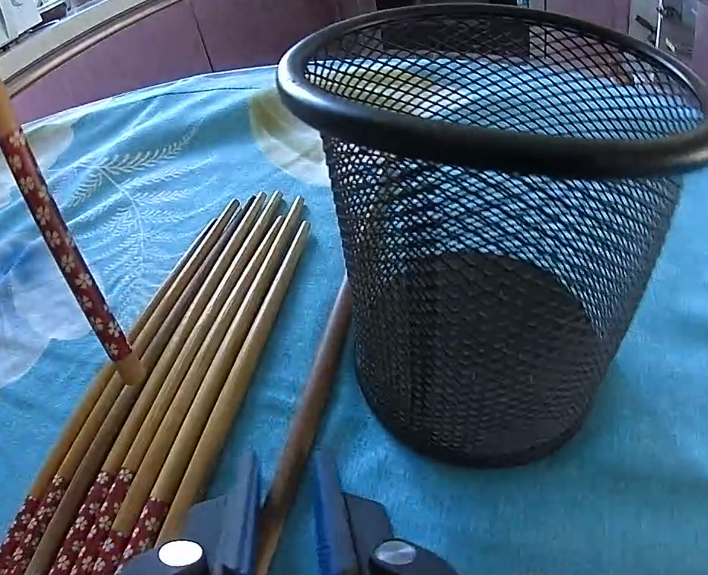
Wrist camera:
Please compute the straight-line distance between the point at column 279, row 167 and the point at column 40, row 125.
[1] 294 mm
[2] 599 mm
1
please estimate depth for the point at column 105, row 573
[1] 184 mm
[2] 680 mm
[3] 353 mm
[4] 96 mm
4
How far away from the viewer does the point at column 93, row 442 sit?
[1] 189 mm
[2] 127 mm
2
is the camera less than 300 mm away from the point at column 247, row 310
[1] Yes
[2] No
1
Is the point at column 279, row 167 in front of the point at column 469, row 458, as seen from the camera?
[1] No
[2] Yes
1
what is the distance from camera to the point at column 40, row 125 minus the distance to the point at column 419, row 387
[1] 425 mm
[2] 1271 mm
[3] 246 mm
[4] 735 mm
3
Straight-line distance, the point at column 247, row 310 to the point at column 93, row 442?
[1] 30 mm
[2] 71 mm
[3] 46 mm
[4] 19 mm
2
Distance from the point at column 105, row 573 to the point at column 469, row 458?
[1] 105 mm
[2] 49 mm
1
